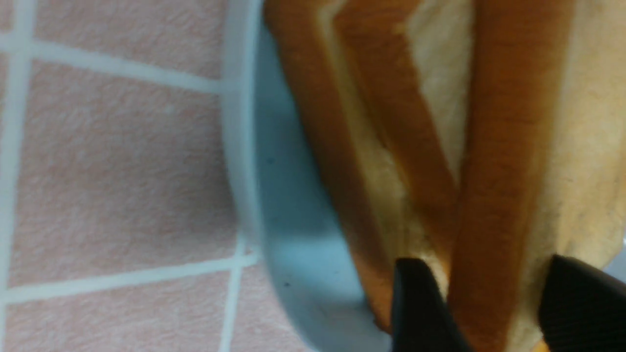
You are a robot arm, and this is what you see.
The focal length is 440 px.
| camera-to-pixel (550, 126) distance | 9 centimetres |
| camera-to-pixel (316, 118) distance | 10 centimetres |
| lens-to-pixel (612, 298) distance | 10 centimetres |
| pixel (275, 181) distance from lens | 10 centimetres |
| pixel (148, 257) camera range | 8 centimetres |
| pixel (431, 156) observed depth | 9 centimetres |
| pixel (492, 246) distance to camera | 10 centimetres |
